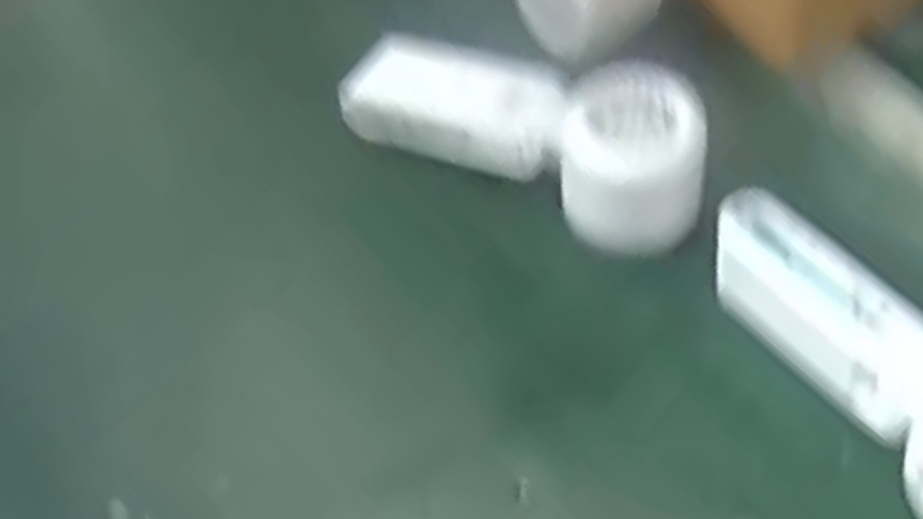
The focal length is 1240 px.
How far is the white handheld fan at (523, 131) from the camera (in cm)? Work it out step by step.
Edge pixels: (339, 108), (707, 151)
Physical size ~ 15.8 cm
Apparent size = sqrt((707 - 339)**2 + (151 - 108)**2) = 371 px
Distance from the camera = focal length * physical size / apparent size = 1240 * 15.8 / 371 = 52.8 cm
